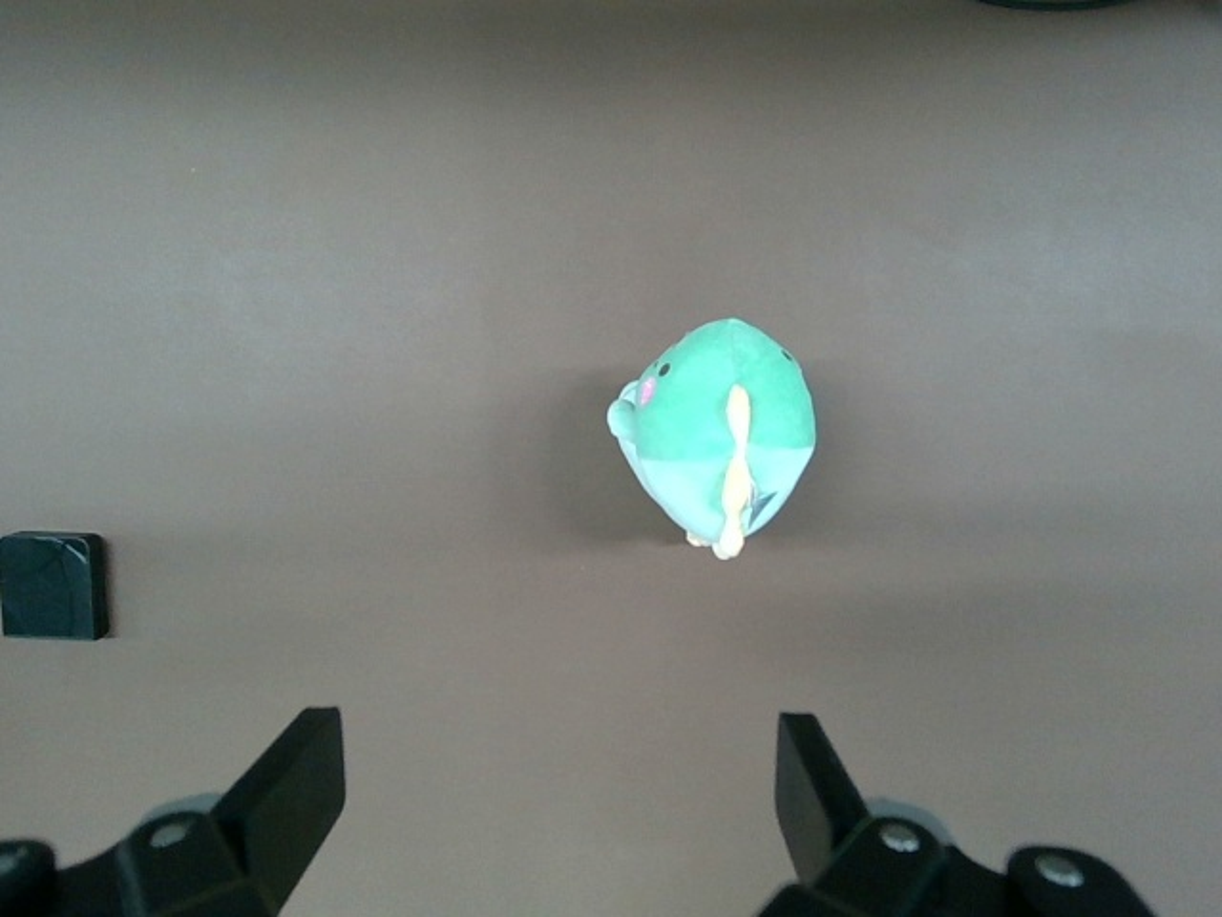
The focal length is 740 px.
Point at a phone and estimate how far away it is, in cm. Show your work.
Location: (52, 587)
Edges: (55, 532), (55, 639)
Size in the image = 639 − 532 = 107 px
Physical size ≈ 8.6 cm
Distance = focal length × physical size ÷ size in the image = 740 × 8.6 ÷ 107 = 59.5 cm
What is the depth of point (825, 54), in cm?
53.6
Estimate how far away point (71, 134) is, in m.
0.547
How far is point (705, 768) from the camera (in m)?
0.600
